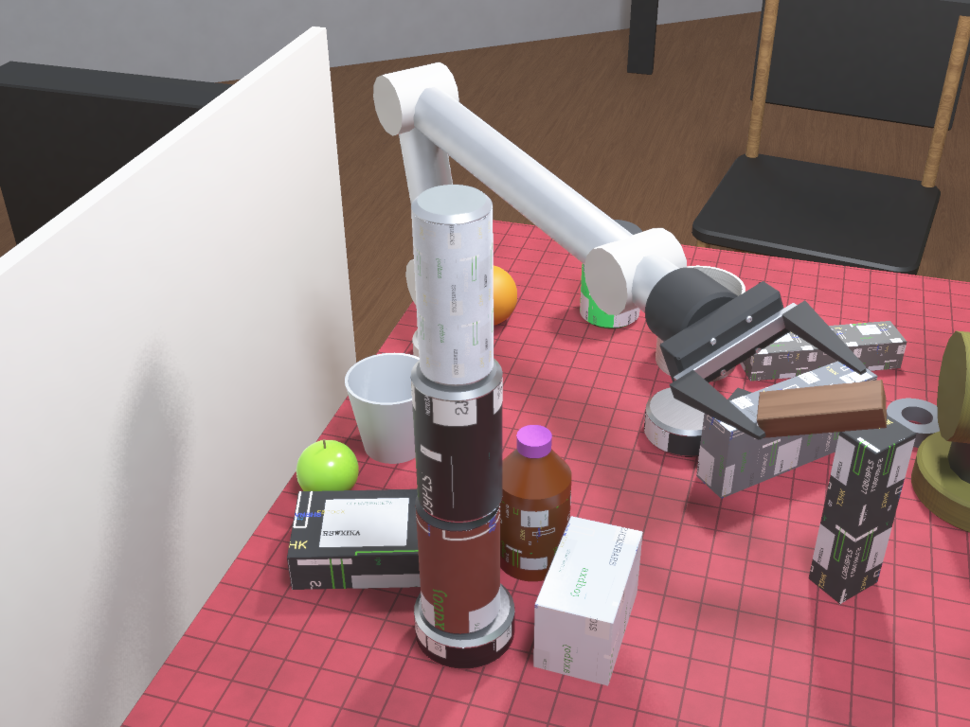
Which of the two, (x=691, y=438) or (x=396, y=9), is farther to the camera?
(x=396, y=9)

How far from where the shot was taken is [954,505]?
105.5 cm

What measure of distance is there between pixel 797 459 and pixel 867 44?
4.801 ft

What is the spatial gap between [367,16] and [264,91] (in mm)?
3087

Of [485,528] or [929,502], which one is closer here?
[485,528]

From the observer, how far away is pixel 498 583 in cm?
91.5

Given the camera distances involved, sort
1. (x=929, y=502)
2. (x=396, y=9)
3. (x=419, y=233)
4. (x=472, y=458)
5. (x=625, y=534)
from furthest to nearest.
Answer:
(x=396, y=9) > (x=929, y=502) > (x=625, y=534) > (x=472, y=458) > (x=419, y=233)

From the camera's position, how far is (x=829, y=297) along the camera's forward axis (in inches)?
55.86

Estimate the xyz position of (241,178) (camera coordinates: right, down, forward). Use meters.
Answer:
(-0.297, -0.226, 1.367)

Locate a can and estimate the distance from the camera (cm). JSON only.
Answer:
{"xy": [458, 446], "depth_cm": 80.4}

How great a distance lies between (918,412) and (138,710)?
830mm

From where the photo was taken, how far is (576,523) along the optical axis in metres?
0.968

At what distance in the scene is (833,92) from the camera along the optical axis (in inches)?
93.73

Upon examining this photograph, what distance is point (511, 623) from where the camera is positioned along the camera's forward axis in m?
0.937

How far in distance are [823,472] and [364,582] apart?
47.8cm

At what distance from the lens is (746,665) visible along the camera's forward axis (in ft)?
3.063

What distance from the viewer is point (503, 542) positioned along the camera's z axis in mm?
1007

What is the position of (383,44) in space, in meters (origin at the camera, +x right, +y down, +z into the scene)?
(-0.398, -1.250, 4.387)
